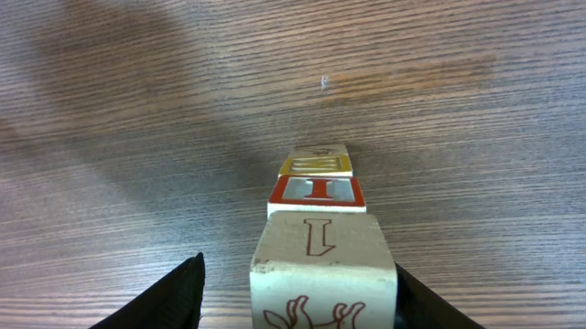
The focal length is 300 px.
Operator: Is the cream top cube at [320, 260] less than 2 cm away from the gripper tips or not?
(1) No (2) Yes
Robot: 1
